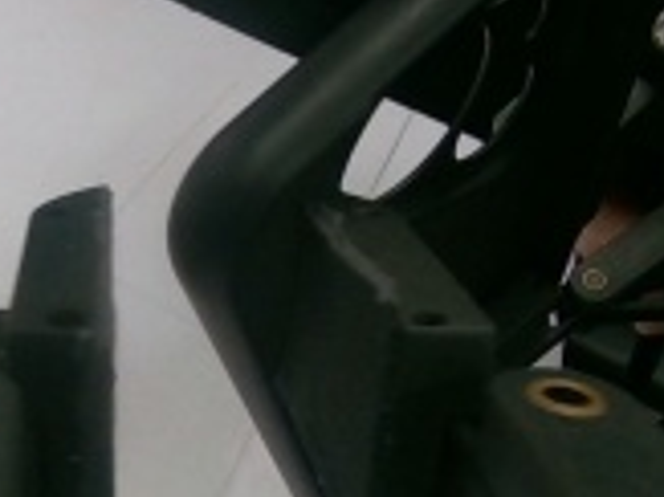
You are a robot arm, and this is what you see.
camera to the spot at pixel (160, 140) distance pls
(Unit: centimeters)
Close to 42.7 centimeters.
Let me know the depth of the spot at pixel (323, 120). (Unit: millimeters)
That's 109 millimeters.
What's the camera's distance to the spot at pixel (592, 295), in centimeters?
Depth: 20.3 centimeters.
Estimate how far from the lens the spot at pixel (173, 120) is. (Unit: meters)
Close to 0.443 meters.
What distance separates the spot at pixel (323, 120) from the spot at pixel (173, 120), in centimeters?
My estimate is 34.7 centimeters.
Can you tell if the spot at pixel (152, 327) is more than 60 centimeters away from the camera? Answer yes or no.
no
